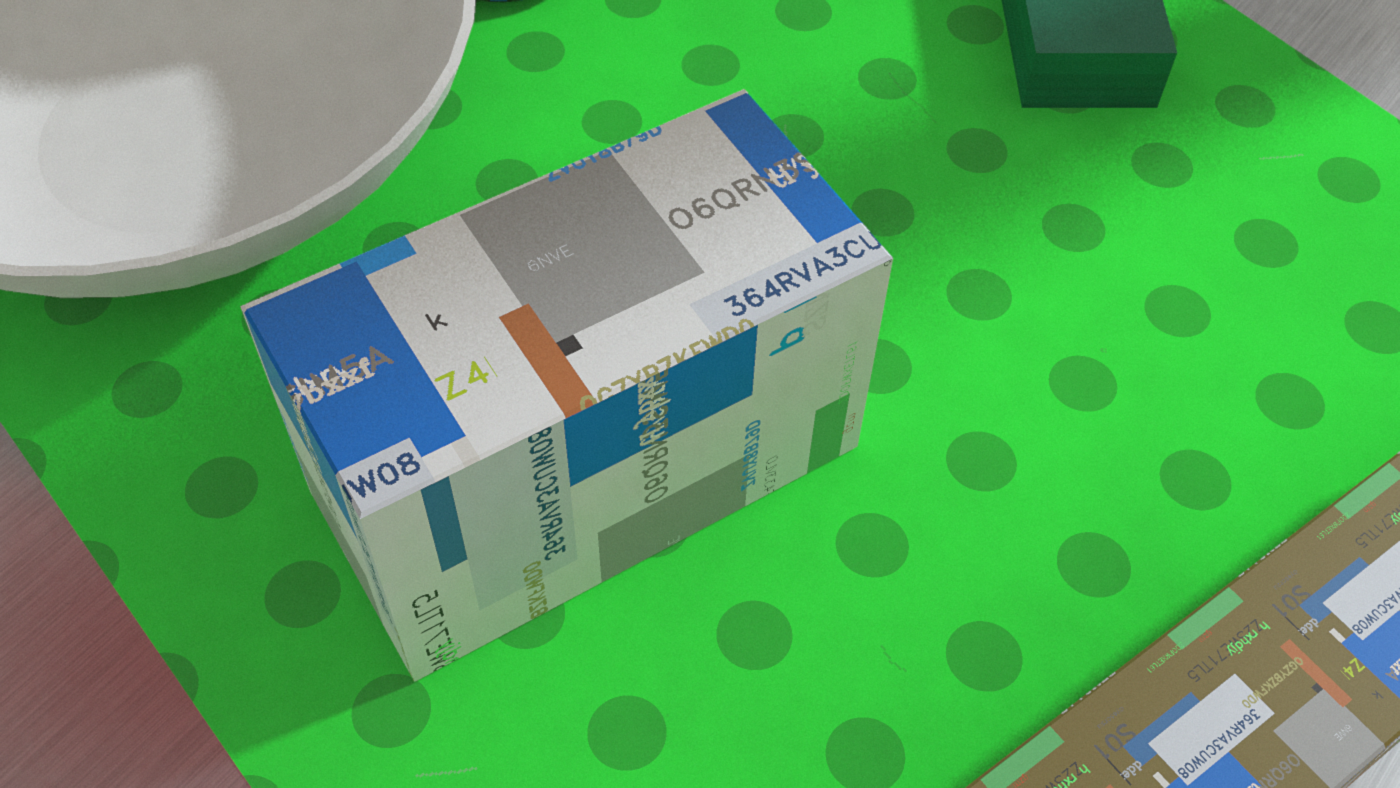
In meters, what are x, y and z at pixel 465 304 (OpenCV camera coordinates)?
(-0.050, -0.019, 0.324)

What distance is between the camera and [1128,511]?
388mm

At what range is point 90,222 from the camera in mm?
431

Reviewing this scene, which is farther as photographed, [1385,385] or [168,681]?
[1385,385]

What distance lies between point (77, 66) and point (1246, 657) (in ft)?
1.212

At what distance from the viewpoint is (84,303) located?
1.379 ft

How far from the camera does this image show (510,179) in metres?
0.448

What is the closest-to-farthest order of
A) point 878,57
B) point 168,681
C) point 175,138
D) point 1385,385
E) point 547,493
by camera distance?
1. point 547,493
2. point 168,681
3. point 1385,385
4. point 175,138
5. point 878,57

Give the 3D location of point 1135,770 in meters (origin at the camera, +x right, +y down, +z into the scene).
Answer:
(0.088, 0.076, 0.311)

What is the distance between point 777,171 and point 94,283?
16.4 cm

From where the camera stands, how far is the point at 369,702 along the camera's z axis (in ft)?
1.168

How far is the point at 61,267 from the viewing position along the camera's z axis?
0.360 m

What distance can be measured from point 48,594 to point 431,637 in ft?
0.328

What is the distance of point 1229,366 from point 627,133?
18.5 centimetres

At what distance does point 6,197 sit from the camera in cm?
43.4

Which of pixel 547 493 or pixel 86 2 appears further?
pixel 86 2

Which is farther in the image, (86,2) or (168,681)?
(86,2)

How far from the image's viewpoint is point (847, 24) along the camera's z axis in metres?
0.488

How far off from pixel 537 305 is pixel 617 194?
35mm

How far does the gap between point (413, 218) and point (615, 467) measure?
0.456ft

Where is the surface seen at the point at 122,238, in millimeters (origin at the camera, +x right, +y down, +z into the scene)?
(-161, -43, 428)

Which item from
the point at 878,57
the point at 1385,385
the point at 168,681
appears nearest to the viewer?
the point at 168,681

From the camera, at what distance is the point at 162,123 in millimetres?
453
